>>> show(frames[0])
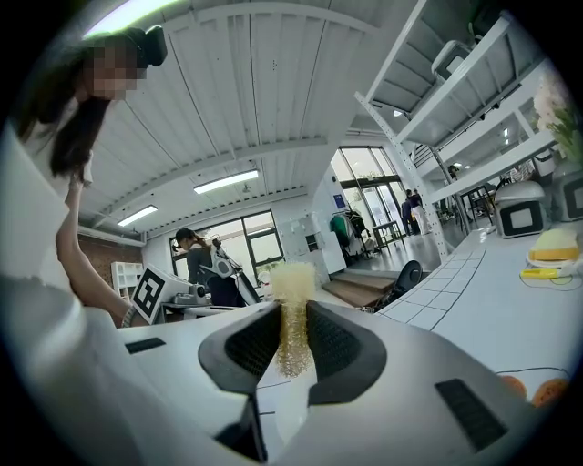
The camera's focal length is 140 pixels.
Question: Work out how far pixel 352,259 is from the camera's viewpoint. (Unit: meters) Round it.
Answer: Around 3.6 m

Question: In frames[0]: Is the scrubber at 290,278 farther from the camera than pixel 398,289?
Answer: Nope

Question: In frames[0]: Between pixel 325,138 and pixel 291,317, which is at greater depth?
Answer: Pixel 325,138

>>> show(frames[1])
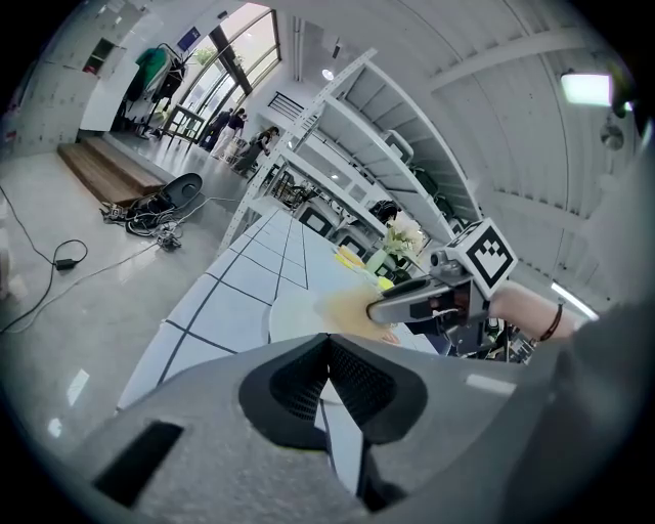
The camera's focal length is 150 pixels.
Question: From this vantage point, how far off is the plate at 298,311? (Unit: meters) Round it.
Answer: Around 0.2 m

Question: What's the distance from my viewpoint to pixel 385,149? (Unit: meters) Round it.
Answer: Around 0.8 m

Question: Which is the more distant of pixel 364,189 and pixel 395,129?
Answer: Pixel 364,189

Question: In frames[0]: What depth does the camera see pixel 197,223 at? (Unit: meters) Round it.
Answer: Around 3.7 m

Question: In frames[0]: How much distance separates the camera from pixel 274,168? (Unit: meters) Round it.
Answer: Around 2.9 m

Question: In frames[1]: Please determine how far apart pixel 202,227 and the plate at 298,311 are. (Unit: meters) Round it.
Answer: Around 1.7 m

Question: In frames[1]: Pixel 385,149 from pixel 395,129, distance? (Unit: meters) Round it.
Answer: Around 0.6 m

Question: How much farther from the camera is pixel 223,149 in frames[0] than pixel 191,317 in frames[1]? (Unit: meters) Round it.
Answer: 1.8 m

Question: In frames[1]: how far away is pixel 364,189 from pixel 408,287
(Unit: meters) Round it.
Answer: Around 7.3 m

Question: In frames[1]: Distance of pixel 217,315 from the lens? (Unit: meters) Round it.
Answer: Around 0.1 m

